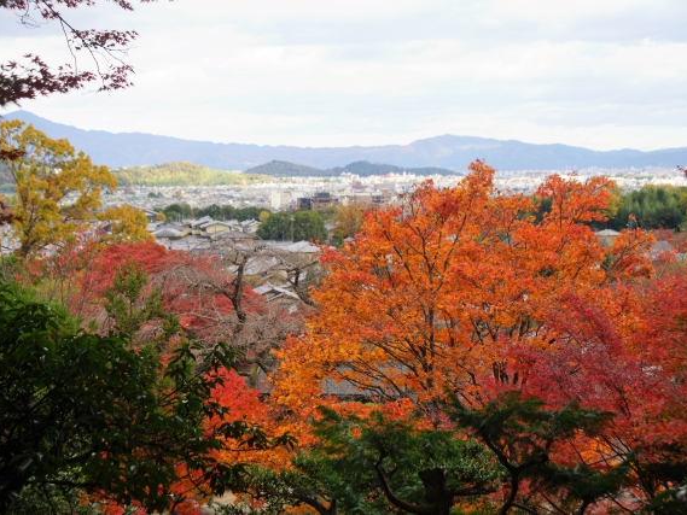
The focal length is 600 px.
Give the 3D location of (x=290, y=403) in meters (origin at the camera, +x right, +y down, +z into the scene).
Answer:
(-0.79, 2.17, 8.87)

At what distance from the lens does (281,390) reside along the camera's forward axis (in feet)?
30.8

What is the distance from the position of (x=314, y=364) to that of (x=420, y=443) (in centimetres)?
373

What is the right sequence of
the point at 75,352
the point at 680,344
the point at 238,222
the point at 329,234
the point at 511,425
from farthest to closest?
1. the point at 238,222
2. the point at 329,234
3. the point at 680,344
4. the point at 511,425
5. the point at 75,352

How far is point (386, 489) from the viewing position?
14.9ft

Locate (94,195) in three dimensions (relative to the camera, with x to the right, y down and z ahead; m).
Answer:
(-8.59, -2.13, 20.62)

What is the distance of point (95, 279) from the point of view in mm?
14819

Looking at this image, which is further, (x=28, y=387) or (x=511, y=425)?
(x=511, y=425)

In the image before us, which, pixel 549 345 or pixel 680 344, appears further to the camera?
pixel 549 345

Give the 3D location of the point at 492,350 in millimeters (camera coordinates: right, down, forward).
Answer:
(2039, 1276, 8193)

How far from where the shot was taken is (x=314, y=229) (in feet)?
178

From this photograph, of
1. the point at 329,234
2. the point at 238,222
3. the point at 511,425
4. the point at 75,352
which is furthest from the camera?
the point at 238,222

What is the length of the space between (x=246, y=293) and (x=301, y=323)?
10.2 ft

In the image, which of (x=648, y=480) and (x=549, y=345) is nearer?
(x=648, y=480)

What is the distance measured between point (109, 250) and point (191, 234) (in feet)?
93.0

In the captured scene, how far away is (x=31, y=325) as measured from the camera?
11.9 ft

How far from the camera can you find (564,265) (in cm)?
1046

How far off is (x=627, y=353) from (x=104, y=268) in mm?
12968

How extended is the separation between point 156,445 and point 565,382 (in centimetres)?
438

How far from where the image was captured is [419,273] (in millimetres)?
10202

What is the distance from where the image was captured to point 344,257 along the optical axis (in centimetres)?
1067

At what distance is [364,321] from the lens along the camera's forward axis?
31.3 ft

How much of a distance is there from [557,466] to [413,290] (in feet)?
16.8
